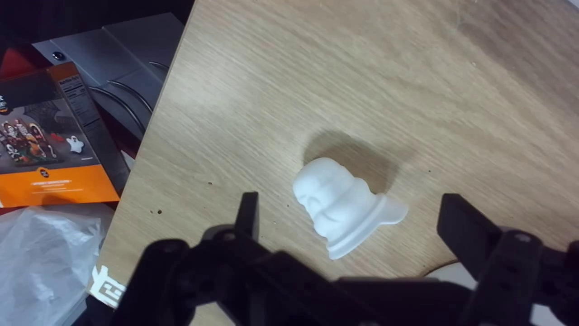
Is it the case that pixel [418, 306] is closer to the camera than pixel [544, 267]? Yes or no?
yes
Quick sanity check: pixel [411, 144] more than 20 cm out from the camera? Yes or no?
yes
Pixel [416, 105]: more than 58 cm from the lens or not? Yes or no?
no
